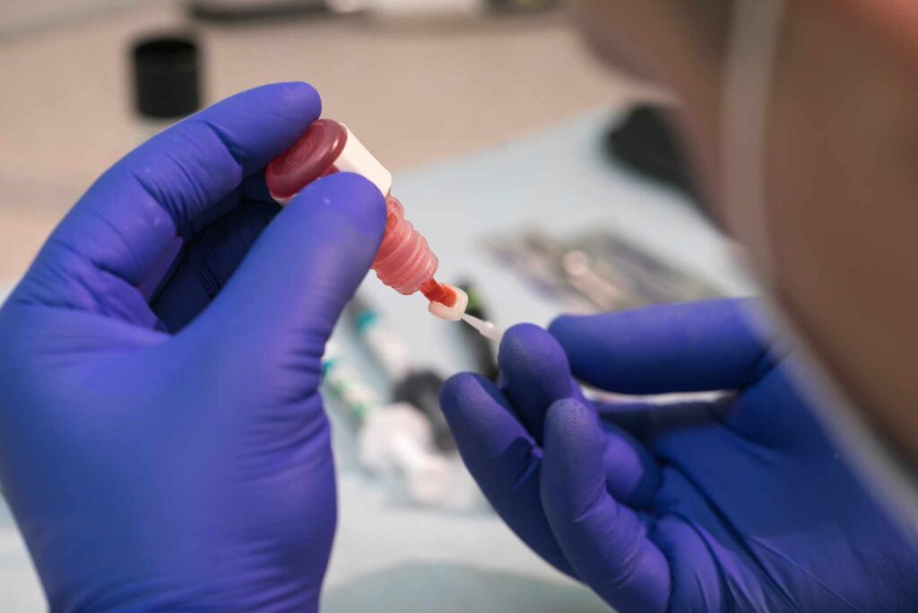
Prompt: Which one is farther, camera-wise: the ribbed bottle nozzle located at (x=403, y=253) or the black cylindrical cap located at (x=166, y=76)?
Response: The black cylindrical cap is farther.

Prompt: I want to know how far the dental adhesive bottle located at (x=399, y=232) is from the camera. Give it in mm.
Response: Approximately 367 millimeters.

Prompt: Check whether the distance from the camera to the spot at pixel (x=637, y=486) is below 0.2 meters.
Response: Nope.

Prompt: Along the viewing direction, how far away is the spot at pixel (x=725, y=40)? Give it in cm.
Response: Estimated at 26.9 centimeters.

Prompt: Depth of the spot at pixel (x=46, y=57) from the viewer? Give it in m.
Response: Roughly 0.682 meters from the viewpoint.

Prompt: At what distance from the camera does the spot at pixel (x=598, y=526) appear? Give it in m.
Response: 0.364 meters.

